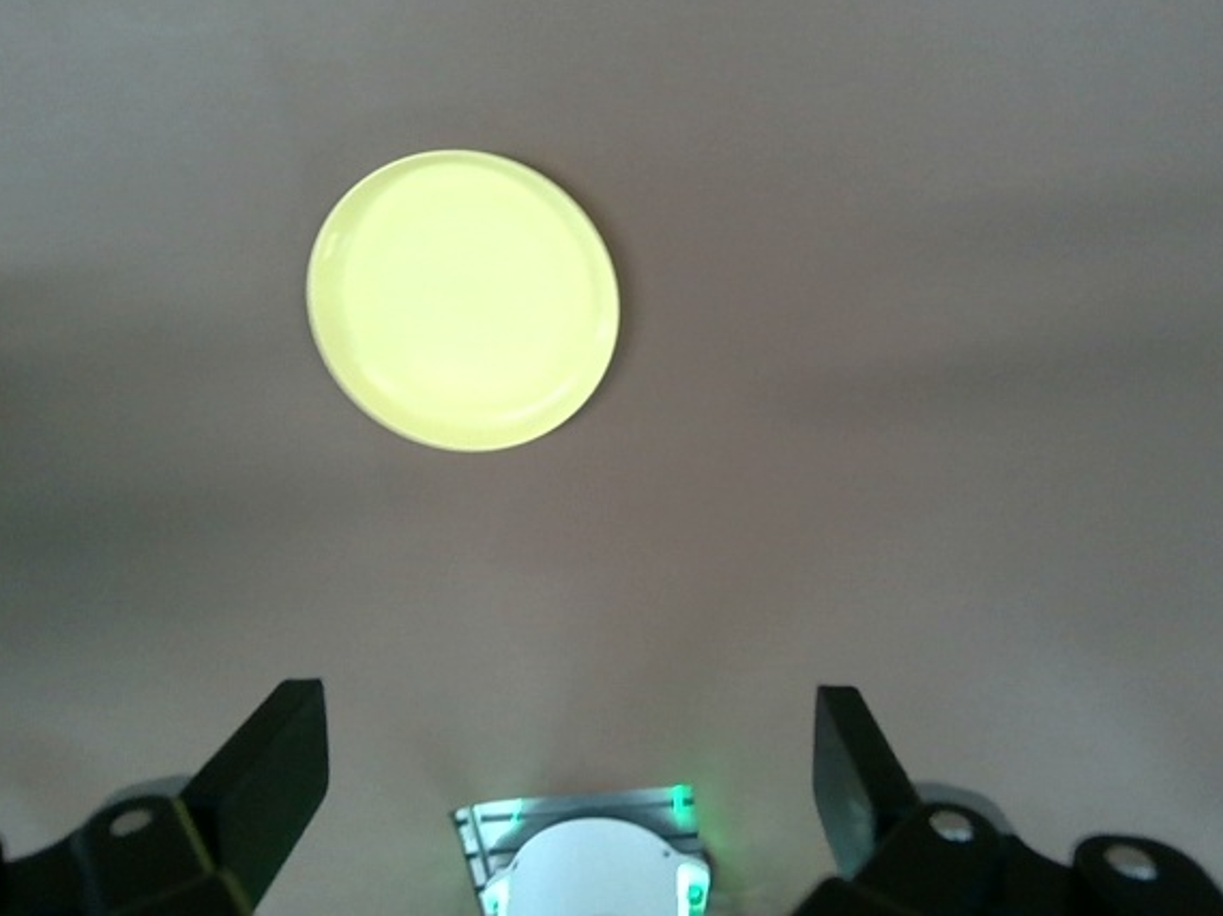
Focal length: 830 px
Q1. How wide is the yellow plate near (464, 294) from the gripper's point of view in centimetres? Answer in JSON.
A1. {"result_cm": 18.6}

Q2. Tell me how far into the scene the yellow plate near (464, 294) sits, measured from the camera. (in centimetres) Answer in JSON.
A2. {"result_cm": 51.0}

